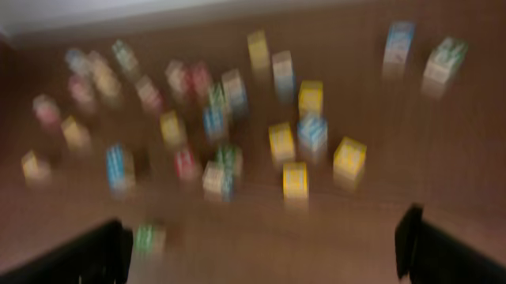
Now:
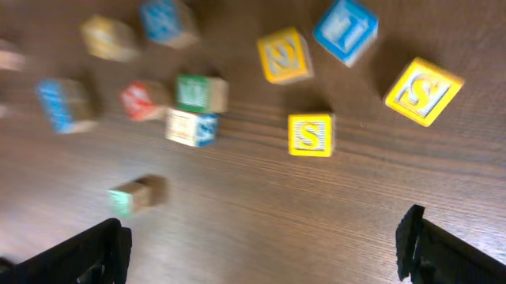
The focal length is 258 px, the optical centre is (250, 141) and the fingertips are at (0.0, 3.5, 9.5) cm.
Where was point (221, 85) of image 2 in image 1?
[241, 158]
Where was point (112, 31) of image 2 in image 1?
[177, 123]
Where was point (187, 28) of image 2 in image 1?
[226, 127]
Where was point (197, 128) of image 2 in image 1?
[224, 181]
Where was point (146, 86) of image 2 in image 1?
[191, 154]
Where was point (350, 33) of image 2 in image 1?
[315, 132]
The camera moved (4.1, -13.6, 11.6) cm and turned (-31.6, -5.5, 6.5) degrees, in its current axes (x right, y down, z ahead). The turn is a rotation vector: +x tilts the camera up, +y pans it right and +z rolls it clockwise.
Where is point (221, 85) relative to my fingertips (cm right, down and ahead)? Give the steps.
Same point in image 1: (241, 158)
Lens distortion: small
Corrected for the turn = (241, 158) rotated by (31.6, 5.5, -6.5) degrees = (260, 4)
Parallax in y = 4 - 85 = -81 px
Pixels from centre = 4 - 141 = -137 px
Depth = (focal length · move down - pixels from centre · move ahead) / parallax = (258 · (-13.6) - (-137) · 11.6) / (-81) = (-3508.8 - (-1589.2)) / (-81) = -1919.6 / (-81) = 23.7 cm
Right of the camera = (x - centre x) · depth / focal length = (221 - 250) · 23.7 / 258 = -2.7 cm
Down from the camera = (y - centre y) · depth / focal length = (85 - 141) · 23.7 / 258 = -5.1 cm
From the fingertips = (right, down, depth) - fingertips = (-2.7, -5.1, 23.7) - (0.0, 3.5, 9.5) = (-2.7, -8.6, 14.2) cm
Between the fingers? no
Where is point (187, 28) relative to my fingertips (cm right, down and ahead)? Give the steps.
Same point in image 1: (226, 127)
Lens distortion: small
Corrected for the turn = (226, 127) rotated by (31.6, 5.5, -6.5) degrees = (238, -35)
Parallax in y = -35 - 28 = -63 px
Pixels from centre = -35 - 141 = -176 px
Depth = (focal length · move down - pixels from centre · move ahead) / parallax = (258 · (-13.6) - (-176) · 11.6) / (-63) = (-3508.8 - (-2041.6)) / (-63) = -1467.2 / (-63) = 23.3 cm
Right of the camera = (x - centre x) · depth / focal length = (187 - 250) · 23.3 / 258 = -5.7 cm
Down from the camera = (y - centre y) · depth / focal length = (28 - 141) · 23.3 / 258 = -10.2 cm
From the fingertips = (right, down, depth) - fingertips = (-5.7, -10.2, 23.3) - (0.0, 3.5, 9.5) = (-5.7, -13.7, 13.8) cm
Between the fingers? no
